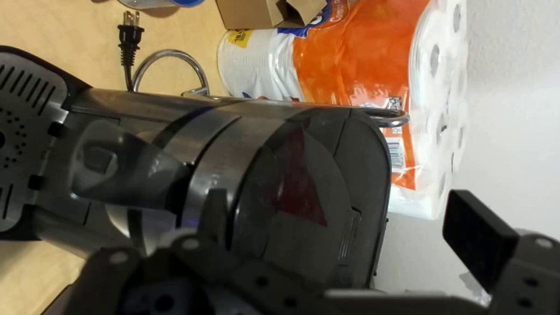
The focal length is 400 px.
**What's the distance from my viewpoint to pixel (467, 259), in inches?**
Around 5.8 inches

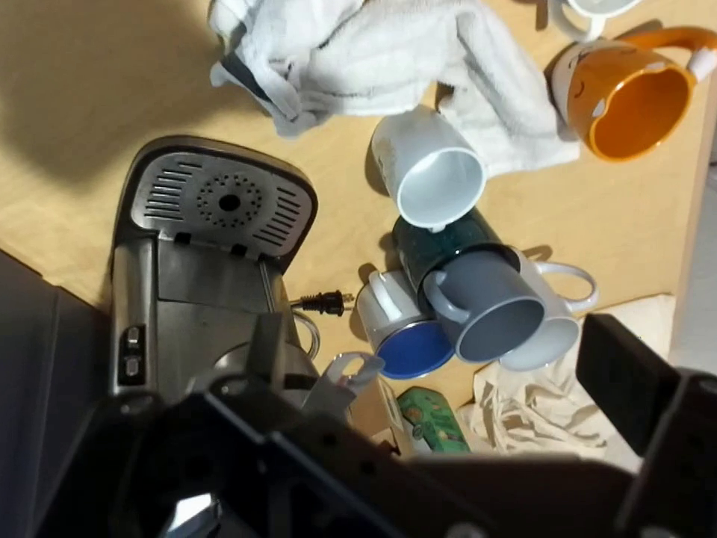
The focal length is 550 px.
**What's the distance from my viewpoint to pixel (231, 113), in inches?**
Around 17.2 inches

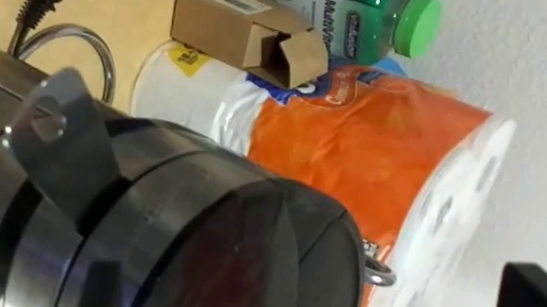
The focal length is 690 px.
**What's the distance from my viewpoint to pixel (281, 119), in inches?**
Around 23.6 inches

